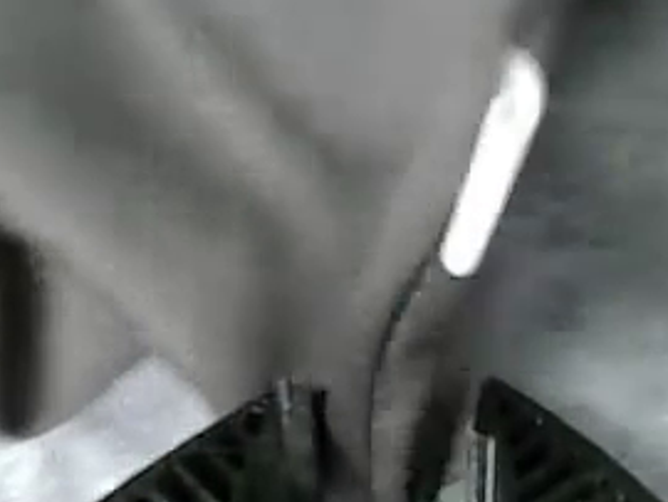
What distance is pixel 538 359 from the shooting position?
13.4 centimetres

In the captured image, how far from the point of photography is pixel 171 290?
0.433 ft

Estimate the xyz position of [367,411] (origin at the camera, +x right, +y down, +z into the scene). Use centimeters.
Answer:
(0.4, 1.8, 12.6)

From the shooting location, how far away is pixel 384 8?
0.13 metres

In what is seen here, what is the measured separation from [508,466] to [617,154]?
41 millimetres

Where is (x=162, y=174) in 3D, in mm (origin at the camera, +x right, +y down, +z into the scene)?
(-20, -9, 133)

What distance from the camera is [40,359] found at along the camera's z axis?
13.9 cm

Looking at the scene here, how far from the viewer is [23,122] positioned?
13.3 cm

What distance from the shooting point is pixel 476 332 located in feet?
0.44

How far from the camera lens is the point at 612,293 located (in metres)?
0.13

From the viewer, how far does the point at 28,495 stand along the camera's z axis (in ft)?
0.47

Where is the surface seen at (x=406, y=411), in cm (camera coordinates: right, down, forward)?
(0.8, 1.8, 12.5)

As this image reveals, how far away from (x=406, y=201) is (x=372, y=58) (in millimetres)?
17

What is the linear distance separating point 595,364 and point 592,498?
0.03 meters

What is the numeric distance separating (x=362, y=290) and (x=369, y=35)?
29mm

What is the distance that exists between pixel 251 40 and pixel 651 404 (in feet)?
0.21

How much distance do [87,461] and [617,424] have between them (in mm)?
65

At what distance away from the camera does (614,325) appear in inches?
5.21
